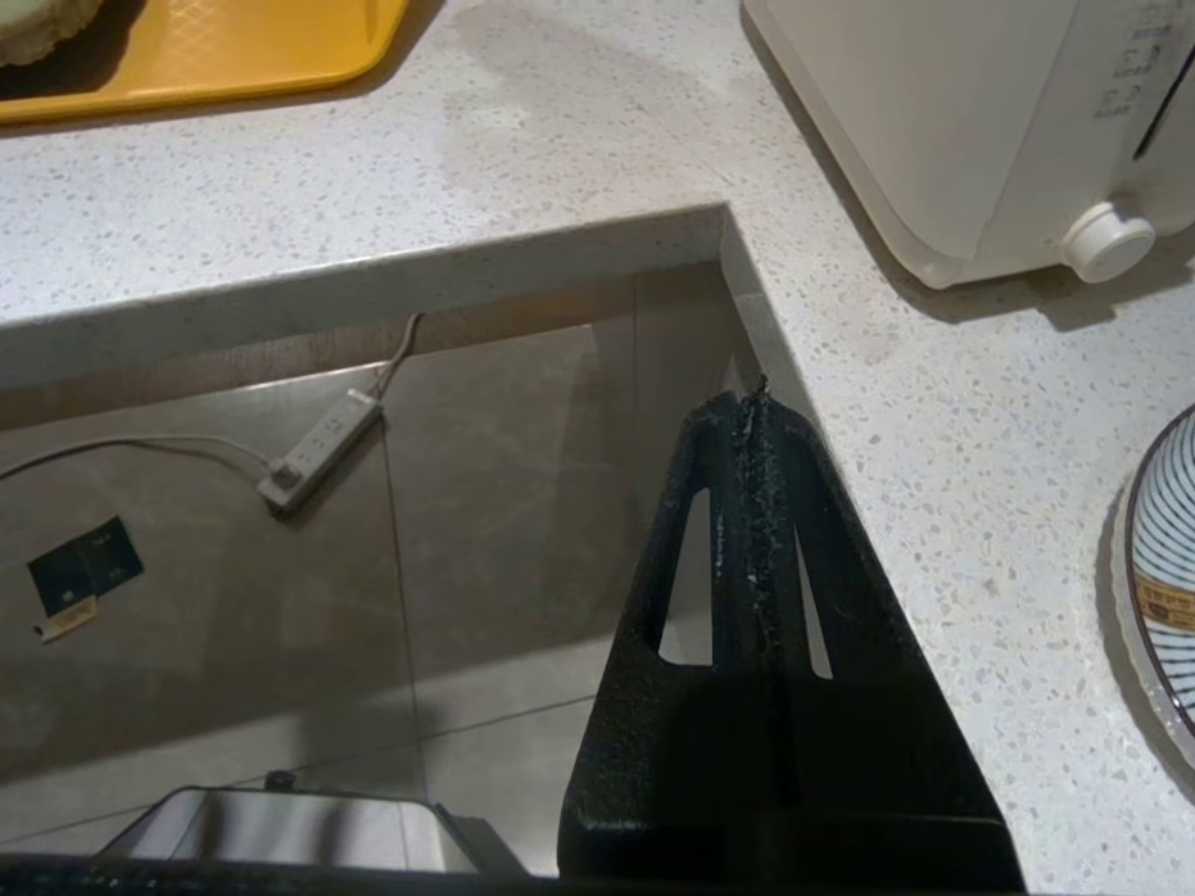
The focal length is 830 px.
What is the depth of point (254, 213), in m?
0.350
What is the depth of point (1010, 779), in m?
0.250
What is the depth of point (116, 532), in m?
1.194
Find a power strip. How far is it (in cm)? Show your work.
Pixel: (303, 466)
Edge pixels: (268, 506), (365, 393)
Size in the image = √((365 − 268)² + (506 − 393)²) = 149 px
Physical size ≈ 22.2 cm
Distance from the camera = focal length × physical size ÷ size in the image = 830 × 22.2 ÷ 149 = 123.7 cm
